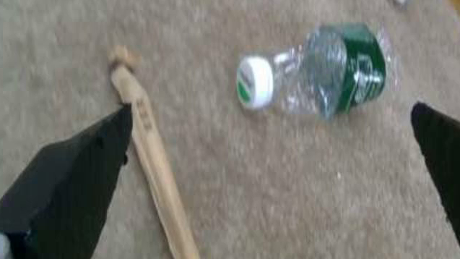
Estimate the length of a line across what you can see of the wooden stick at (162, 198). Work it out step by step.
Real size: about 1.8 cm
Edge pixels: (153, 202), (179, 194)
Size in the image = sqrt((179 - 153)^2 + (202 - 194)^2) = 27 px
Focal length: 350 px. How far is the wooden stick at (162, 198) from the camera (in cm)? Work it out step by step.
Depth = focal length * real size / size in the image = 350 * 1.8 / 27 = 23.3 cm
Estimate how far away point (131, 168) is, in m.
0.249
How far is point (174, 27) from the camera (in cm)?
29.9
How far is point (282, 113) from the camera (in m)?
0.342
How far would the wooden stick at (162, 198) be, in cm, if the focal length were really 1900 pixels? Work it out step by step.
Depth = focal length * real size / size in the image = 1900 * 1.8 / 27 = 126.7 cm
